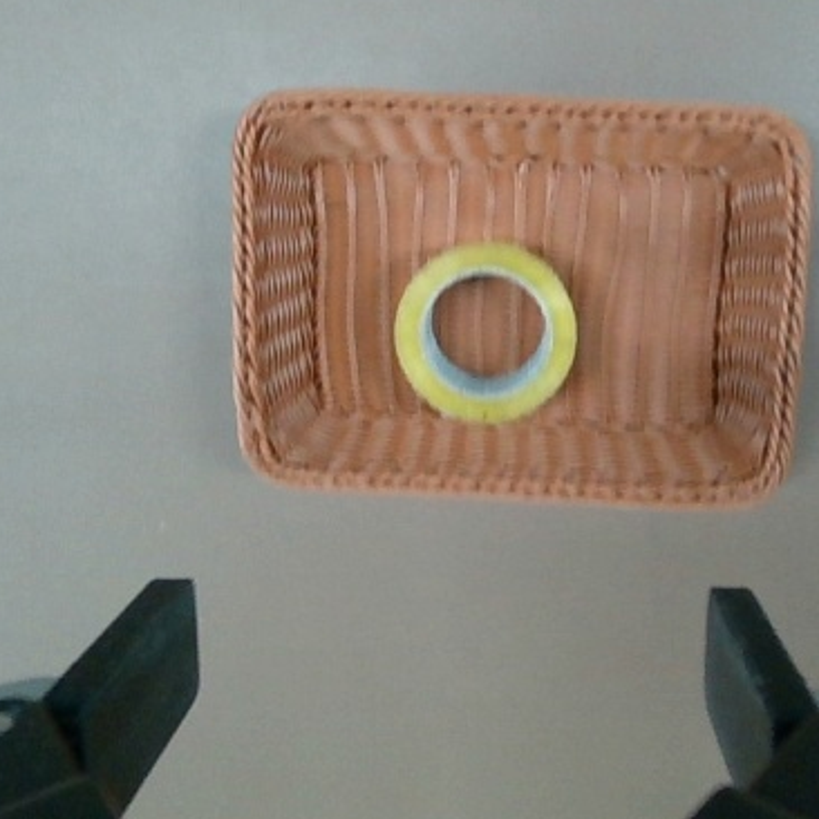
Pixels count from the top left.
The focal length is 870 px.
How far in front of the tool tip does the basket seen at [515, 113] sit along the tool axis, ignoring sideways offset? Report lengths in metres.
Approx. 0.366 m
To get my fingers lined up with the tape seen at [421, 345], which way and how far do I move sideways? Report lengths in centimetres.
Left 4.5 cm
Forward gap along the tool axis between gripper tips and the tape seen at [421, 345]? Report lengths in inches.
Approx. 15.1 in
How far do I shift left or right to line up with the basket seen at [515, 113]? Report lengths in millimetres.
Right 14 mm
